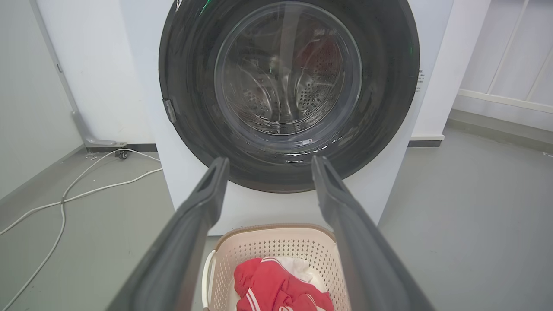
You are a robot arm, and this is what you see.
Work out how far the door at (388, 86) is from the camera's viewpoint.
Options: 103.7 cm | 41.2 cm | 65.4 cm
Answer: 41.2 cm
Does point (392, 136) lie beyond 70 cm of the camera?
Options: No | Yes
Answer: No
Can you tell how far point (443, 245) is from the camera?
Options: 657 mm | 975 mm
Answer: 657 mm
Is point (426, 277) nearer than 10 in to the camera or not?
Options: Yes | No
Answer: No
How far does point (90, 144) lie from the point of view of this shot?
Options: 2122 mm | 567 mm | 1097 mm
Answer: 1097 mm
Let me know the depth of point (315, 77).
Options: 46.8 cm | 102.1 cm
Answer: 46.8 cm
